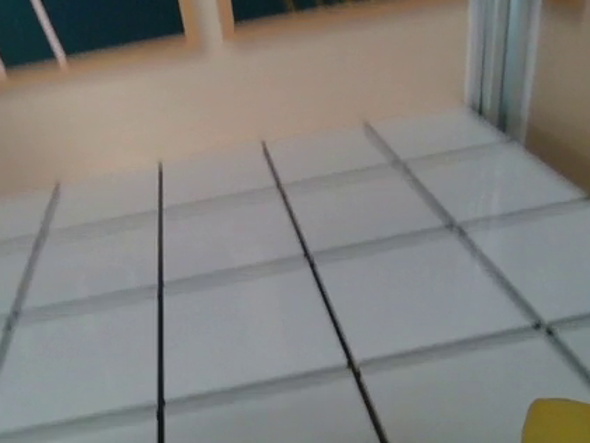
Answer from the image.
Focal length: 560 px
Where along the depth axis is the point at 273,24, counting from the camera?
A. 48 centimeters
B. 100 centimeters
A. 48 centimeters
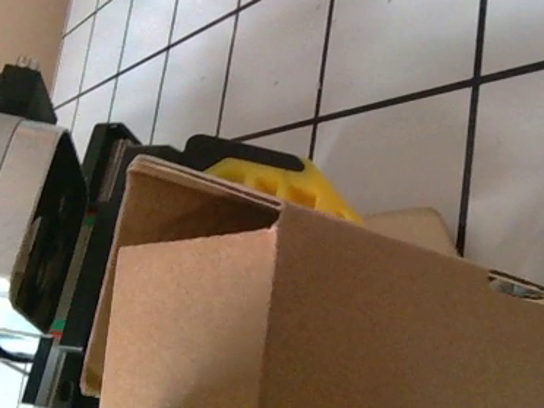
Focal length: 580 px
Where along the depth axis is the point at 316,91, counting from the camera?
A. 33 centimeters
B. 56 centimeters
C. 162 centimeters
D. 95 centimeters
A. 33 centimeters
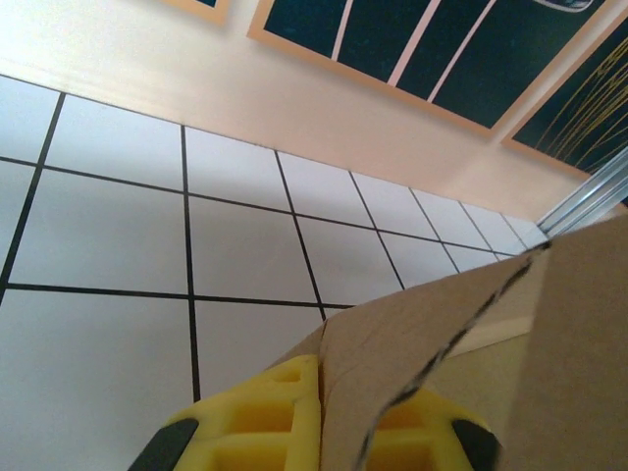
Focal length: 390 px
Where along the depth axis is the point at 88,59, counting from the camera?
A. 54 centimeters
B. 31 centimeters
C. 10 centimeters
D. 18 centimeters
B. 31 centimeters
